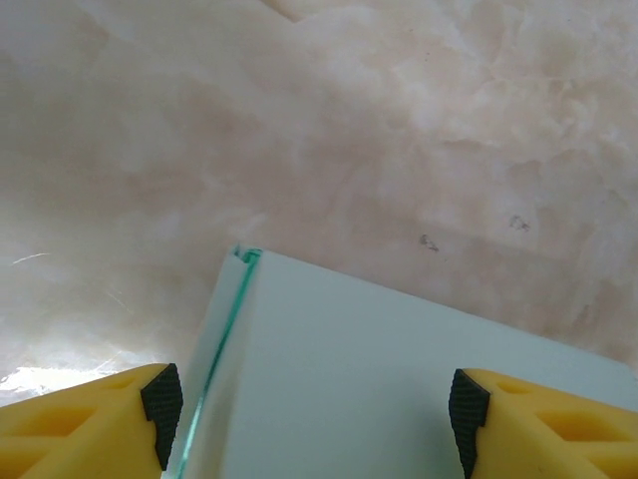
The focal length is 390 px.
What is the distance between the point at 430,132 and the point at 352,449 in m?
0.130

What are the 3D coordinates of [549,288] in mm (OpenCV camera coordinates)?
(125, 24, 204)

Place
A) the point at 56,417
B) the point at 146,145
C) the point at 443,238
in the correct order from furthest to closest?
the point at 443,238 > the point at 146,145 > the point at 56,417

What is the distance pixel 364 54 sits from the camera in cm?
15.4

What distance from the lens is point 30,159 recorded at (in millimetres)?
123

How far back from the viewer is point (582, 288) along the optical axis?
0.697 feet

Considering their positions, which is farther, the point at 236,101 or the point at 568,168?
the point at 568,168

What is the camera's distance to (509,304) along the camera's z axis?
0.196m

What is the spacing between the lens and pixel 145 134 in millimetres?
133

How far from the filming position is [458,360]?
0.396ft

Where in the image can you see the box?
(399, 379)

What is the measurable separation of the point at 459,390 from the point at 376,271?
82mm

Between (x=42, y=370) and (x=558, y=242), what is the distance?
0.771 feet

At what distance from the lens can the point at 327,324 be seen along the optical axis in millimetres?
112

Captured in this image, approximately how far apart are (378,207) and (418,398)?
82 mm

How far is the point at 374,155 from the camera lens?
0.161 meters

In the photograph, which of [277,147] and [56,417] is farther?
[277,147]

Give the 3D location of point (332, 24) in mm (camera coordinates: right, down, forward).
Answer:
(8, -83, 149)
